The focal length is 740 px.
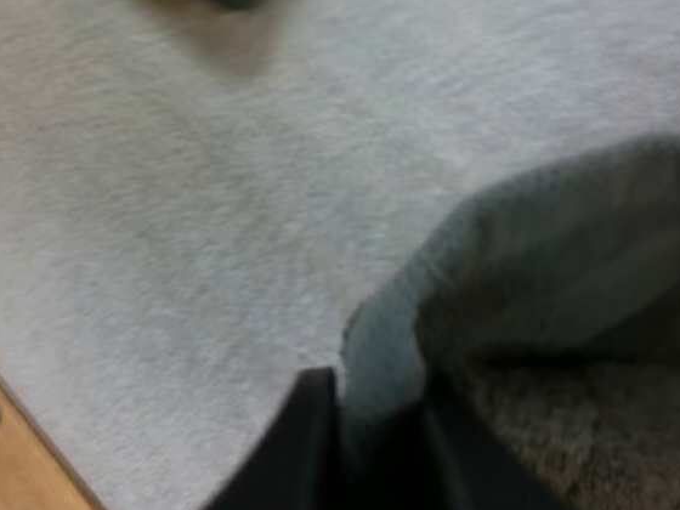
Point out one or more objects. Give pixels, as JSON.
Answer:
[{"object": "dark grey-green towel", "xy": [570, 264]}]

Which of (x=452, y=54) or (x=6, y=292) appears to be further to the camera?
(x=6, y=292)

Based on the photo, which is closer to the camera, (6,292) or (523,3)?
(523,3)

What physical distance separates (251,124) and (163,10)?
0.070 metres

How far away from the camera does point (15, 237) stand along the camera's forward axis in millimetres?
354

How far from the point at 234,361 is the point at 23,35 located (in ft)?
0.627

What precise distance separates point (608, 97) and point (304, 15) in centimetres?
12.5

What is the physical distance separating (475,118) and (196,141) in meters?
0.121

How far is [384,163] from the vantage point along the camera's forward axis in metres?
0.290

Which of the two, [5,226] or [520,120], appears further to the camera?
[5,226]

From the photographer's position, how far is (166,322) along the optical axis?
0.321 m

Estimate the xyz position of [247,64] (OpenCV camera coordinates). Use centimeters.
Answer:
(-3.9, -8.0, 31.4)

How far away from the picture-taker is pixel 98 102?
340 mm

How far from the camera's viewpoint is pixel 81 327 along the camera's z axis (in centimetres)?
33.7

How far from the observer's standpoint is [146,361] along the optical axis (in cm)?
32.3

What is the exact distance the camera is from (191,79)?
323 mm

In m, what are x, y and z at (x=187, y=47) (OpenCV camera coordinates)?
(-0.067, -0.090, 0.325)

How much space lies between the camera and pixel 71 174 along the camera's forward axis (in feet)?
1.127
